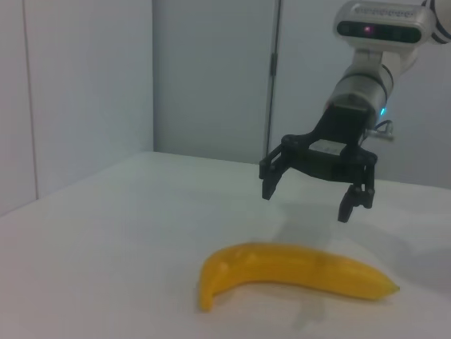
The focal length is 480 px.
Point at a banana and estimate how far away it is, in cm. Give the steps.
Pixel: (290, 271)
Edges: (199, 279), (373, 267)
Size in pixels = sqrt((373 - 199)^2 + (279 - 267)^2) = 174 px
Real size: about 17.7 cm
Distance from the camera = focal length * real size / size in pixels = 480 * 17.7 / 174 = 48.8 cm
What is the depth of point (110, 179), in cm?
84.8
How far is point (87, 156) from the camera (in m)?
0.84
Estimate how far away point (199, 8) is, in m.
0.96
